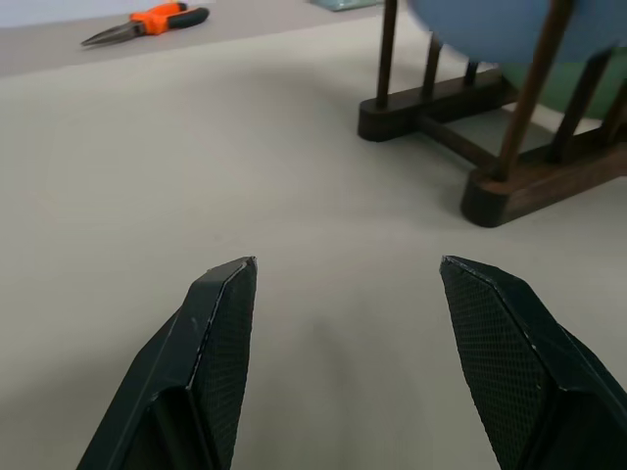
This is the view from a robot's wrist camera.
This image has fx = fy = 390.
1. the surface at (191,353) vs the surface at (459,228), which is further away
The surface at (459,228)
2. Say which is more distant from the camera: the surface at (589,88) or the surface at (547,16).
The surface at (589,88)
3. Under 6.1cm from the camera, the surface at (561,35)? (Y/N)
N
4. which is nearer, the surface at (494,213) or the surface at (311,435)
The surface at (311,435)
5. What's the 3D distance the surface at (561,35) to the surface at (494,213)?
7.4cm
